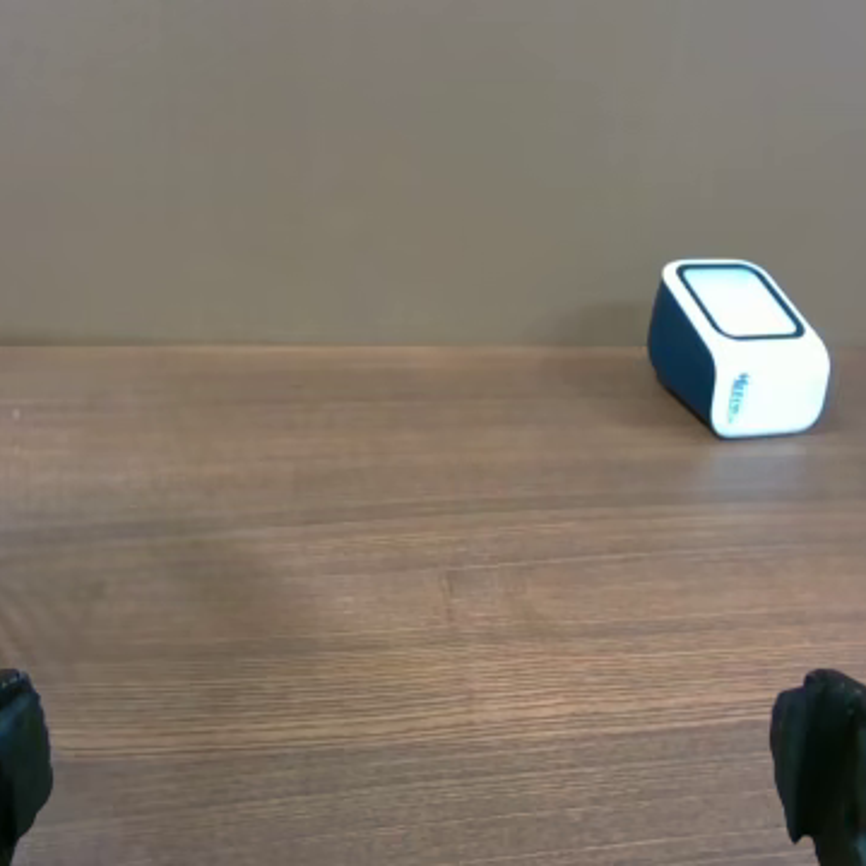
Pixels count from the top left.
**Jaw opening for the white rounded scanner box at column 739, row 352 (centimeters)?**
11.7 centimeters or so.

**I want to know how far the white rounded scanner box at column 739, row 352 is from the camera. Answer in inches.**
Its depth is about 19.9 inches.

